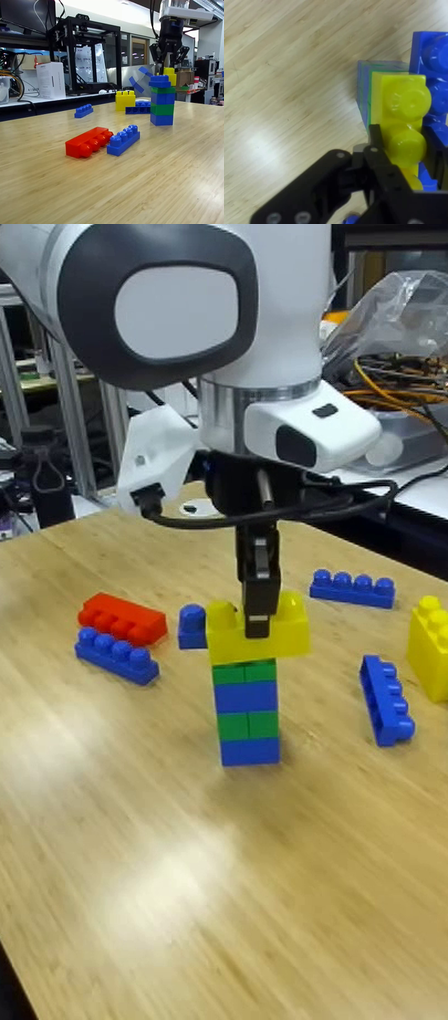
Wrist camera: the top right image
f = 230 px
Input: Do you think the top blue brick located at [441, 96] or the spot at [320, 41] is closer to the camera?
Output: The top blue brick located at [441, 96].
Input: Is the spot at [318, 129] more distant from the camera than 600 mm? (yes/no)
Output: No.
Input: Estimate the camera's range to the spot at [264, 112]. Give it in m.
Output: Approximately 0.341 m.
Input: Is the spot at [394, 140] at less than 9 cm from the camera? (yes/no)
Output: No.
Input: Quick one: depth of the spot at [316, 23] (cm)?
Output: Approximately 30.3 cm.
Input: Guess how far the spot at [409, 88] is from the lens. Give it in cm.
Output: Approximately 14.8 cm.
